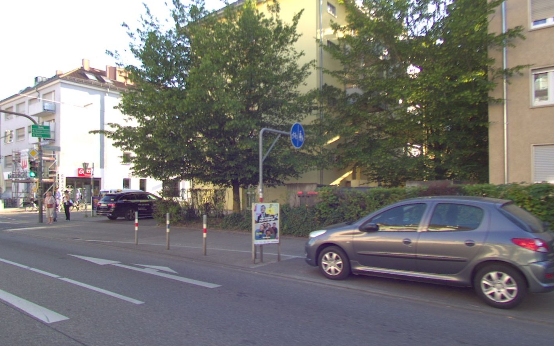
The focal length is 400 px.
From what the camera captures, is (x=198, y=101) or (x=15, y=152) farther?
(x=15, y=152)

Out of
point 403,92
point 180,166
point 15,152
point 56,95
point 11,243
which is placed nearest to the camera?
point 11,243

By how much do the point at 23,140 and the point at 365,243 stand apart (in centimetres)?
4621

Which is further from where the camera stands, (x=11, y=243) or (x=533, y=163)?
(x=533, y=163)

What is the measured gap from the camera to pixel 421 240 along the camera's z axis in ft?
20.2

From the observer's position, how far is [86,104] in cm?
3909

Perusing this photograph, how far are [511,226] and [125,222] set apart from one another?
55.7 feet

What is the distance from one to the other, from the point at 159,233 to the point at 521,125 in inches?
539

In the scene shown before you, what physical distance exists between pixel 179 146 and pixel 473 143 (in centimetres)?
1170

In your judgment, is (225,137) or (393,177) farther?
(393,177)

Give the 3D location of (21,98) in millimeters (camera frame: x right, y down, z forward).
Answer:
(-28528, -8204, 41948)

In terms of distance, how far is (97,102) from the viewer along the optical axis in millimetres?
40089

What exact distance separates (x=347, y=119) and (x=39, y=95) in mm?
34596

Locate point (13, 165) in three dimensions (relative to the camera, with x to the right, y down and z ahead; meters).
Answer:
(-30.42, -0.89, 43.09)

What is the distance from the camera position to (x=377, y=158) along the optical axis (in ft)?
54.8

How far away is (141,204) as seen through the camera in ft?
66.6

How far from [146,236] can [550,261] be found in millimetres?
10721

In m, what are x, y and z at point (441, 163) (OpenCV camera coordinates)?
(6.46, -0.37, 16.88)

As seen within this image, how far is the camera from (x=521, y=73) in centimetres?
1599

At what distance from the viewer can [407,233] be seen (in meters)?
6.33

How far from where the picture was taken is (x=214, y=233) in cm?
1335

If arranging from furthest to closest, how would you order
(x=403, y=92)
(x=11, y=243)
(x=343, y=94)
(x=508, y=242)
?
(x=343, y=94), (x=403, y=92), (x=11, y=243), (x=508, y=242)

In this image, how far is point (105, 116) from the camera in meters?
40.8
